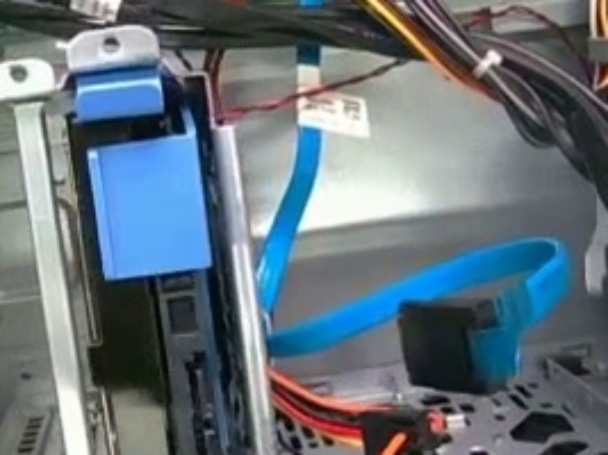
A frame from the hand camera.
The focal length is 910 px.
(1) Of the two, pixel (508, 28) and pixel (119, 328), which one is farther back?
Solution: Pixel (508, 28) is deeper.
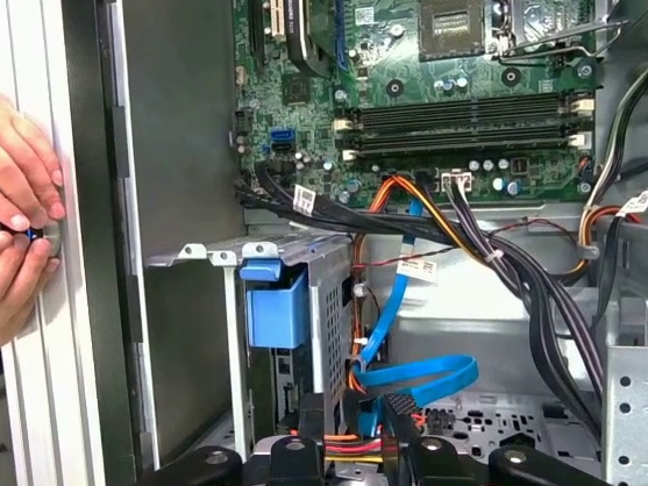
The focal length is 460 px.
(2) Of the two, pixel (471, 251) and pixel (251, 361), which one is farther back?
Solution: Pixel (471, 251) is deeper.
